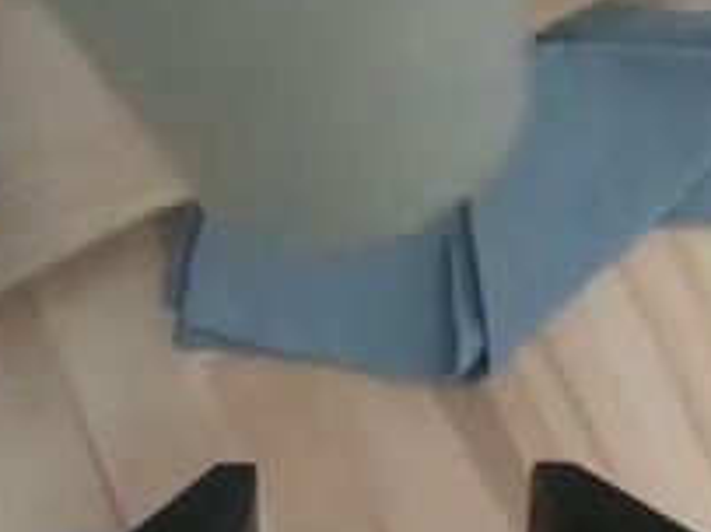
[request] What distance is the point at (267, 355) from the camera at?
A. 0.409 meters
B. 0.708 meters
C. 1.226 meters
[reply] A.
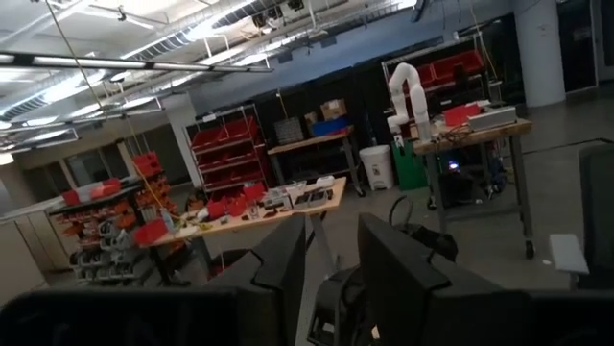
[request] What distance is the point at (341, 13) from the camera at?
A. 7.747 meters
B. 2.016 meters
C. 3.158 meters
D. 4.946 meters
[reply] D.
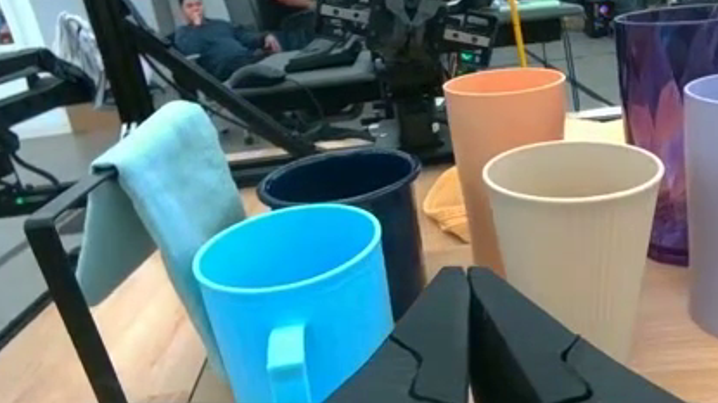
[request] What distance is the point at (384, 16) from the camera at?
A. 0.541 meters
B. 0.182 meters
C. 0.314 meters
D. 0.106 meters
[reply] A.
